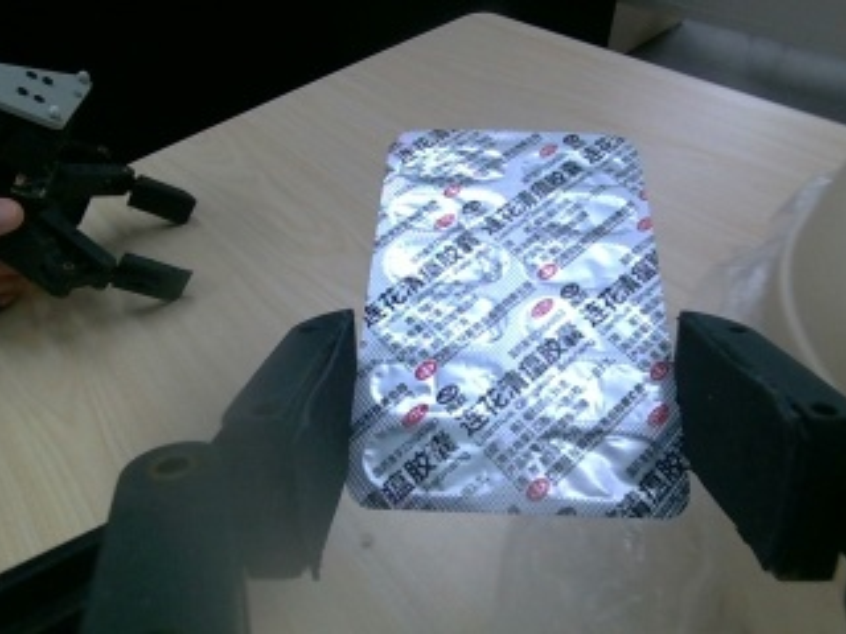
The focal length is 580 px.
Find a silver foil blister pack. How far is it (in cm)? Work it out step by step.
Pixel: (516, 416)
Edges: (362, 316), (666, 327)
Apparent size = √((666 − 362)² + (327 − 316)²) = 304 px
True size ≈ 4.9 cm
Depth = focal length × true size / apparent size = 580 × 4.9 / 304 = 9.3 cm
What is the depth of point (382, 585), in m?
0.237
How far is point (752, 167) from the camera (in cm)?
40.8
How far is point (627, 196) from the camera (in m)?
0.102
